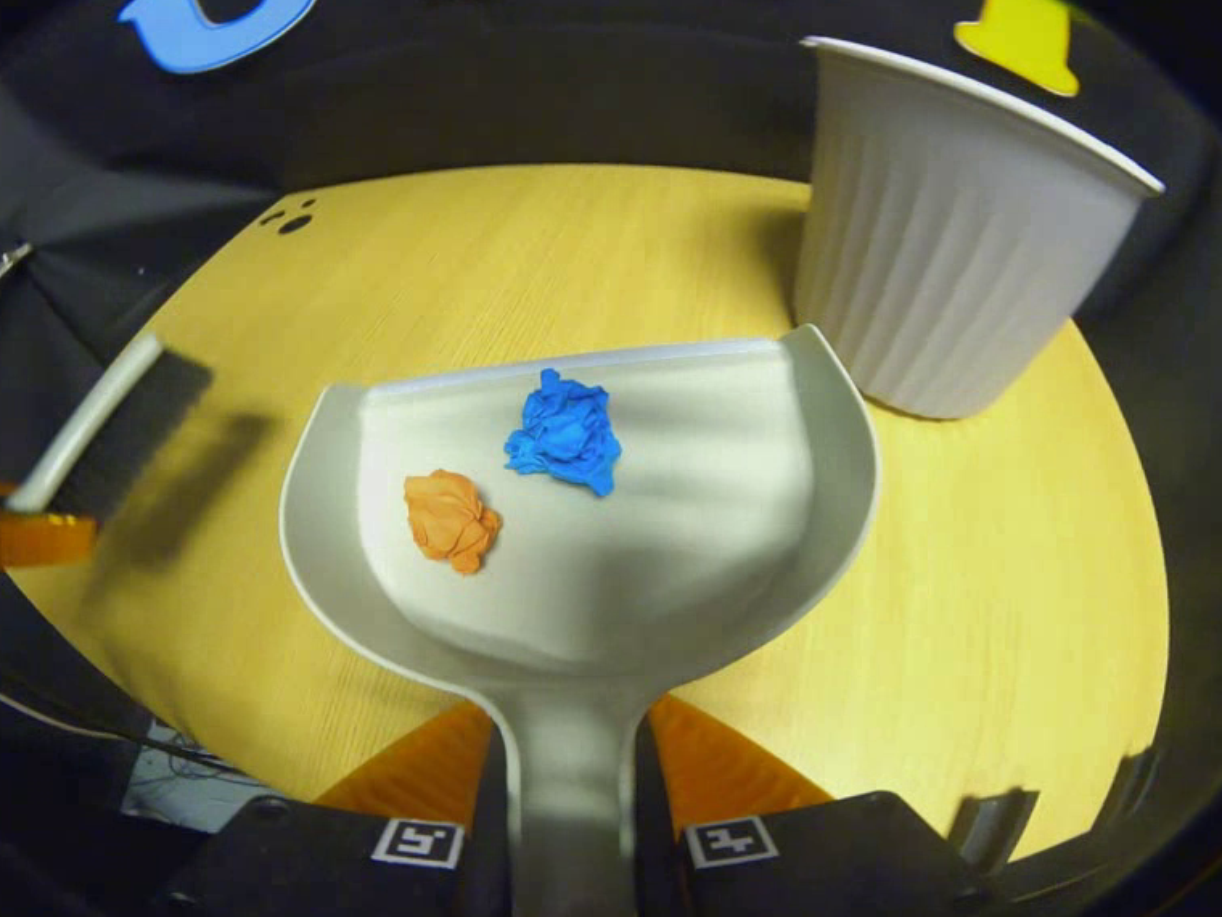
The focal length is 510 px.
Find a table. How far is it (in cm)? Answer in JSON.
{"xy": [986, 634], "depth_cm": 16.4}
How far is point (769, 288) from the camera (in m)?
0.30
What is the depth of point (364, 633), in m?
0.13
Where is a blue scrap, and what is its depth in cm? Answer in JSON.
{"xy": [563, 431], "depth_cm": 17.7}
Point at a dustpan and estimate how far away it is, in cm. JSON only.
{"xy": [664, 522], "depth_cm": 16.8}
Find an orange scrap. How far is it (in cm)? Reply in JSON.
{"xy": [451, 518], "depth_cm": 17.3}
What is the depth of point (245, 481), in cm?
26.0
